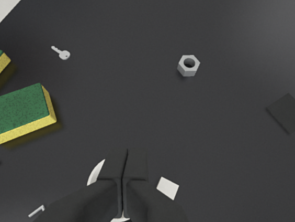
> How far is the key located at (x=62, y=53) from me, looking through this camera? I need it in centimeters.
44.0 centimeters
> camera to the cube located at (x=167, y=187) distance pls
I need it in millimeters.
319 millimeters
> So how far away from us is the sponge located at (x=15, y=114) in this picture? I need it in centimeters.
34.7 centimeters
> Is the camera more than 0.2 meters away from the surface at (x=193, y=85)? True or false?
True
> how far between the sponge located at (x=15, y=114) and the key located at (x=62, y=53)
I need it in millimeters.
161 millimeters
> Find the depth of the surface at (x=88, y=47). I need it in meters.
0.452 meters
